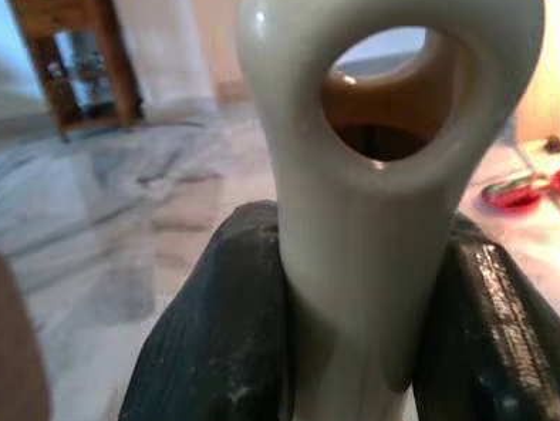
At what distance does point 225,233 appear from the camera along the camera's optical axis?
82mm

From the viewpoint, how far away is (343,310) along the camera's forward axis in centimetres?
7.0

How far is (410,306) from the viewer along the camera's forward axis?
0.237 feet

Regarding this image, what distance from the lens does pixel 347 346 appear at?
74 millimetres

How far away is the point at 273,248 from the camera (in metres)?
0.07

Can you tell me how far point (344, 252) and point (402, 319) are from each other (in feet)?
0.05

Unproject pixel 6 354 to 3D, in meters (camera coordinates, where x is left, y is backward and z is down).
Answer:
(0.407, -0.891, 0.214)

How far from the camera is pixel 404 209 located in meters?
0.06

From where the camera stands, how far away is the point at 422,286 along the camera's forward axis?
7.1cm

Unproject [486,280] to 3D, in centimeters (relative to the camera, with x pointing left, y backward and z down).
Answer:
(-2.6, -7.2, 0.9)

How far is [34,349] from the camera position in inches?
38.06

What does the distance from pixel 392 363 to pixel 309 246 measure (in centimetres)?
2.4

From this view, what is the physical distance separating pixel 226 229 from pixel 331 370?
0.079 ft

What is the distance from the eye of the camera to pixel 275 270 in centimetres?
7.1

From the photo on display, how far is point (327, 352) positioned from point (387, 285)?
0.01 metres

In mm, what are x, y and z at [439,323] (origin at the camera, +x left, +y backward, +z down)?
(-21, -74, 14)
